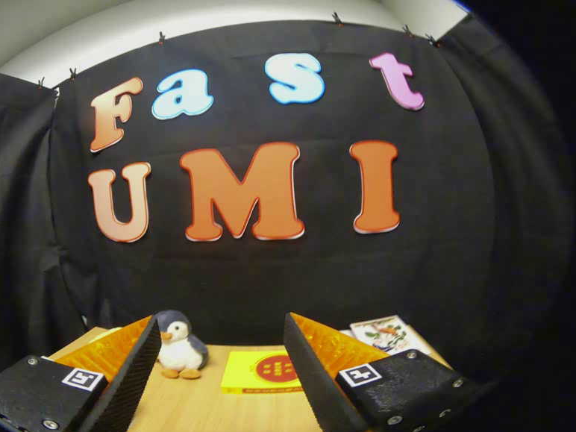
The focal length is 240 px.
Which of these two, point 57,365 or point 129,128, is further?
point 129,128

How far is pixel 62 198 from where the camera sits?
759 mm

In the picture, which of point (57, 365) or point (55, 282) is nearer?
point (57, 365)

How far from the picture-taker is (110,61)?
731 millimetres

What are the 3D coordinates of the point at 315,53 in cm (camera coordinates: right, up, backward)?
(15.5, 67.2, -71.1)

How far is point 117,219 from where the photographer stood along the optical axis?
75.8 centimetres

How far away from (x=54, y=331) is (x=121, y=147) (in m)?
1.06

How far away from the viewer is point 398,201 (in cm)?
73.4

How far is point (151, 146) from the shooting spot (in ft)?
2.41

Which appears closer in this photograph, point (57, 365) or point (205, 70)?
point (57, 365)

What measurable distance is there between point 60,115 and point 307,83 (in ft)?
4.02

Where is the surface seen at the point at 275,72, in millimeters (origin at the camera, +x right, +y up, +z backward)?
(-4, 570, -718)

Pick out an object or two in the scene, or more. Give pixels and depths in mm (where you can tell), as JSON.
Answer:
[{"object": "light wooden tabletop", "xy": [213, 410]}, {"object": "red round emblem", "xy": [263, 373], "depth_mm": 465}]

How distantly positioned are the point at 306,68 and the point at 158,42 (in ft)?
2.25

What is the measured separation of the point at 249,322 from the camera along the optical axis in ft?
2.48

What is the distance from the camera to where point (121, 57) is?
730mm

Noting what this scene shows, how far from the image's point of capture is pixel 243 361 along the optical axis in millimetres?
509

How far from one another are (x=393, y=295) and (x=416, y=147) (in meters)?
0.56
